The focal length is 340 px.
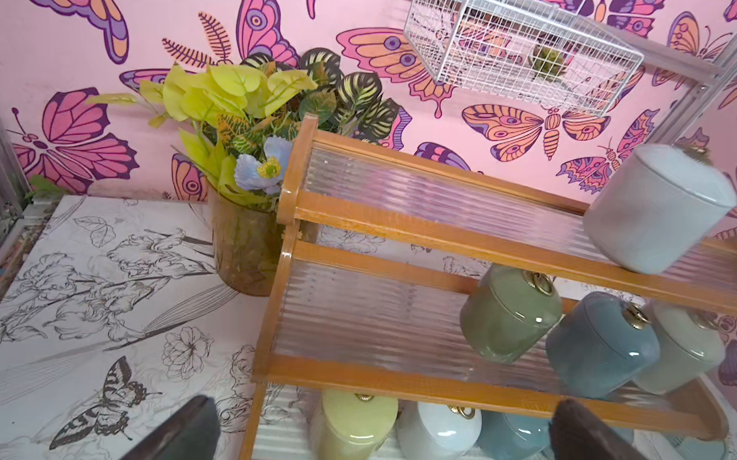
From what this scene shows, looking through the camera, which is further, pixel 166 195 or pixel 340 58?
pixel 166 195

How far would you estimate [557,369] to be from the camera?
0.354 metres

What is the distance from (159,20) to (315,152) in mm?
339

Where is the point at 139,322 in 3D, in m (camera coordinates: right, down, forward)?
(-0.284, 0.107, 0.449)

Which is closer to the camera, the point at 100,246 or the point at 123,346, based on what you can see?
the point at 123,346

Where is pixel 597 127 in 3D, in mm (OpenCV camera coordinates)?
(501, -211, 720)

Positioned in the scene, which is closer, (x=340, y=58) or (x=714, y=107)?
(x=340, y=58)

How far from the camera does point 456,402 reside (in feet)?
1.011

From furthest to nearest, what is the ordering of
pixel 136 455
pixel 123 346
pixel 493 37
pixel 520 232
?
pixel 493 37, pixel 123 346, pixel 520 232, pixel 136 455

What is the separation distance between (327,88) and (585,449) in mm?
456

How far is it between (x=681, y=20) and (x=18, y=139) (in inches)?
42.96

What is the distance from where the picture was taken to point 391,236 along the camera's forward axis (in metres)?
0.236

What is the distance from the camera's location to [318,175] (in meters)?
0.259

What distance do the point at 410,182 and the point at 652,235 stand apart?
0.621 ft

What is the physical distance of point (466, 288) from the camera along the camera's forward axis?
1.333 ft

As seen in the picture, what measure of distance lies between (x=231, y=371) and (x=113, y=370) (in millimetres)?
123

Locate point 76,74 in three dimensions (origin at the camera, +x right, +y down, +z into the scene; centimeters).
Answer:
(-38.5, -19.4, 47.2)

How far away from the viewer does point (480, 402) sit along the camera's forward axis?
1.021 feet

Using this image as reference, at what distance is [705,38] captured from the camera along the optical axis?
0.617 meters

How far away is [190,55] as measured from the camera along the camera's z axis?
1.583ft

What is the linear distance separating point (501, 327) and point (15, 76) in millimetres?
651

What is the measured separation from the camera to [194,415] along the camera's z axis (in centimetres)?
8.8

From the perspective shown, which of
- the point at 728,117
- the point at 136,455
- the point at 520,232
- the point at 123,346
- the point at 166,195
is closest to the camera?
the point at 136,455
